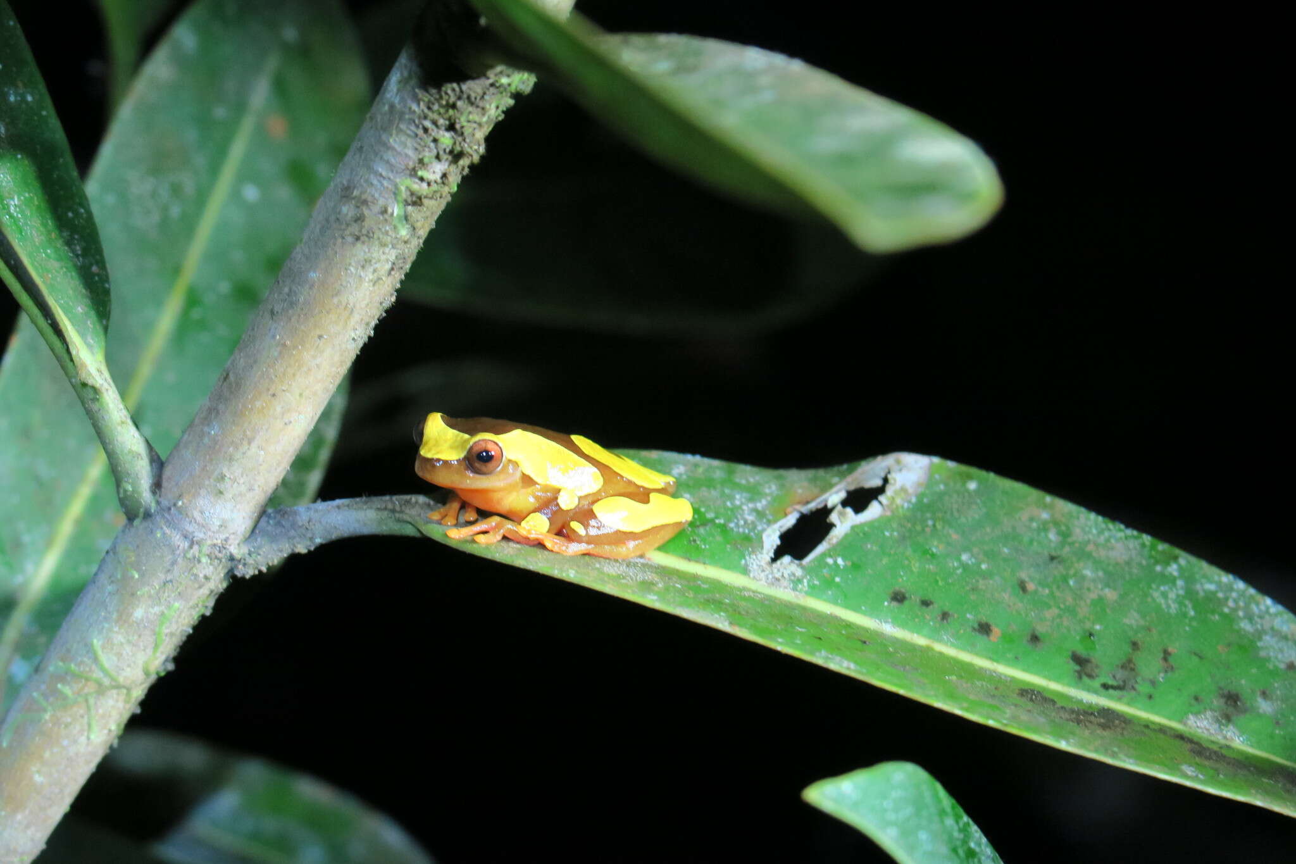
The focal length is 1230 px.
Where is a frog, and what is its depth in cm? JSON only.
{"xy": [545, 487], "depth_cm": 12.9}
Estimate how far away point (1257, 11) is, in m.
0.155
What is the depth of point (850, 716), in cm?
17.3
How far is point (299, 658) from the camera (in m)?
0.182
